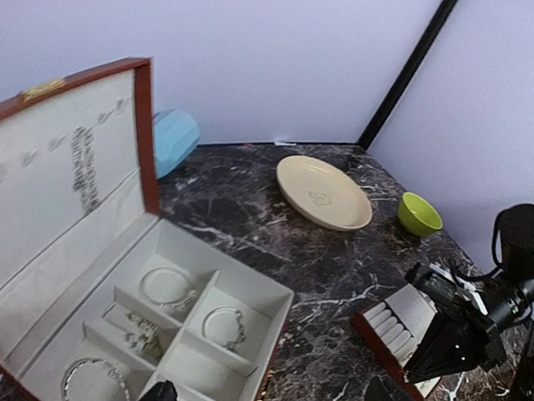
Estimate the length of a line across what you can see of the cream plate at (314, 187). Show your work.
True size ≈ 19.7 cm
Edge pixels: (277, 166), (369, 221)
Size in pixels = √((369 - 277)² + (221 - 166)²) = 107 px
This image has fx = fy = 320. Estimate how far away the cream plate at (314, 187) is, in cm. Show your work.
Distance = focal length · true size / size in pixels = 320 · 19.7 / 107 = 58.9 cm
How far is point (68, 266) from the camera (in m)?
0.236
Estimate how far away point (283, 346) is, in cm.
35.7
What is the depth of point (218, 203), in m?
0.488
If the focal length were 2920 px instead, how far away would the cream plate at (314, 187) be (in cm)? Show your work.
Distance = focal length · true size / size in pixels = 2920 · 19.7 / 107 = 537.6 cm
